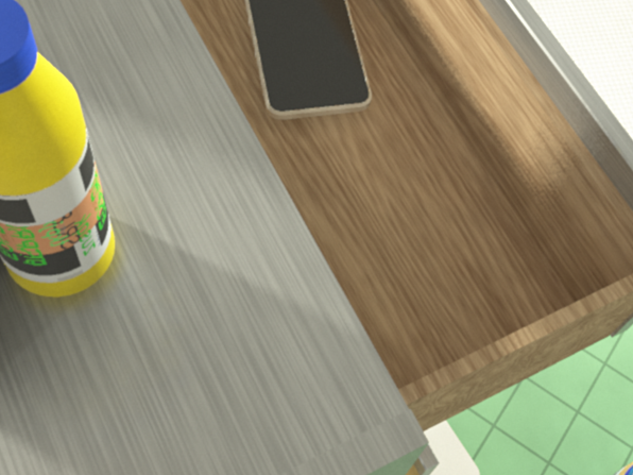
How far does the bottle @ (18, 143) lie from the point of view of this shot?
0.294m.
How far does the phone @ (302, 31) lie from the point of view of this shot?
0.623m.
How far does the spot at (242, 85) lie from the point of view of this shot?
0.608m.
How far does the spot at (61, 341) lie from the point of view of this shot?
0.381m.
